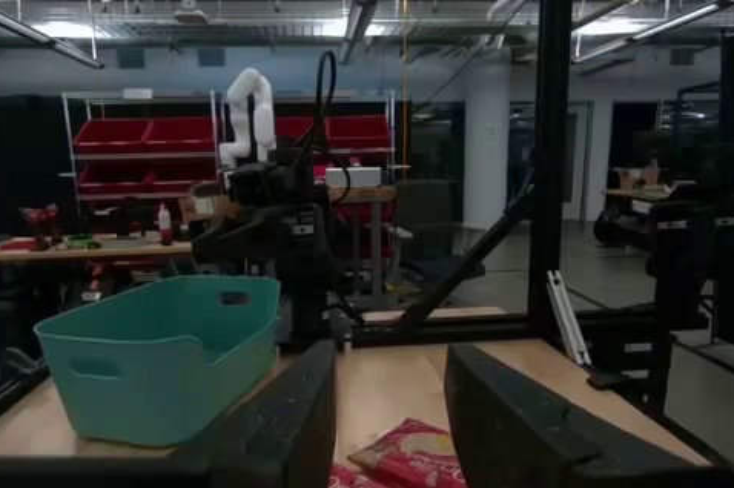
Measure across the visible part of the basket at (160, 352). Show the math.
Real span ≈ 23.6 cm
Edges: (62, 397), (273, 327)
Apparent span = sqrt((273 - 62)^2 + (397 - 327)^2) = 222 px
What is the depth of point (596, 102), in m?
4.339
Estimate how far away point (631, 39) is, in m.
4.094
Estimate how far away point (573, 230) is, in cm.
451.8
